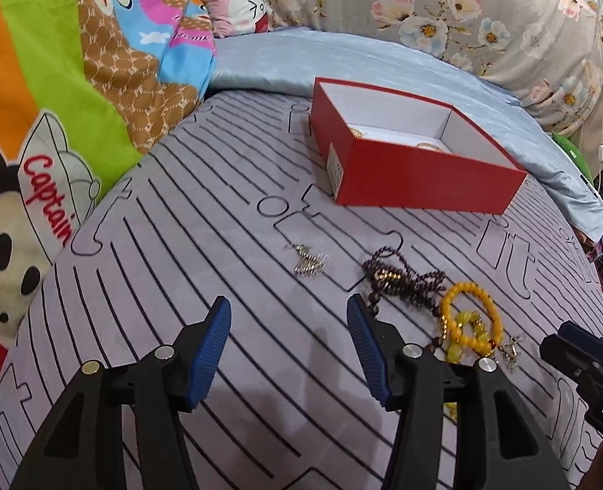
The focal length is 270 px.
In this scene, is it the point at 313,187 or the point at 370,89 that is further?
the point at 370,89

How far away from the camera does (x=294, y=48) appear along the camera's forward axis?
1.865ft

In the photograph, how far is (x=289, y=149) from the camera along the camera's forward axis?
0.278 m

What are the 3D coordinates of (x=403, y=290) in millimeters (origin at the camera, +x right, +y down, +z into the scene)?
(70, 32, 173)

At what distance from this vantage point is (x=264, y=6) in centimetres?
71.6

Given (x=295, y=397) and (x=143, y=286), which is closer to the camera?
(x=295, y=397)

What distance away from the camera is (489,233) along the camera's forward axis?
0.770 feet

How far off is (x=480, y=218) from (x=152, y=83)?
0.482m

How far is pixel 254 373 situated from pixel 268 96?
1.313ft

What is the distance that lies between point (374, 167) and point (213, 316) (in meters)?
0.163

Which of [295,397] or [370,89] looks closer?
[295,397]

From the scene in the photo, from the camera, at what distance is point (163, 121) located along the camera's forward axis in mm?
317

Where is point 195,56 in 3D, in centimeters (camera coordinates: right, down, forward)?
(-18.5, -33.3, 36.0)

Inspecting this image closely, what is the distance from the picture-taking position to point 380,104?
0.327 meters

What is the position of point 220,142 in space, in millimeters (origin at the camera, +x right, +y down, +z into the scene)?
(-89, -113, 271)

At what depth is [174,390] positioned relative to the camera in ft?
0.201

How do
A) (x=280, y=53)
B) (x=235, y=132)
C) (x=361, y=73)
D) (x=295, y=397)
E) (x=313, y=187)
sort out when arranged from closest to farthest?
(x=295, y=397)
(x=313, y=187)
(x=235, y=132)
(x=361, y=73)
(x=280, y=53)

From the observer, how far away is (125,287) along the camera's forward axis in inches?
5.84

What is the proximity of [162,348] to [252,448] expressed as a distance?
80mm

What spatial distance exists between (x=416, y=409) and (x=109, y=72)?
1.360 feet

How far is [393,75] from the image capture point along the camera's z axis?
513 millimetres

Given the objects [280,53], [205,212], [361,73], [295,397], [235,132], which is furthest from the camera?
[280,53]

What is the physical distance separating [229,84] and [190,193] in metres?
0.275
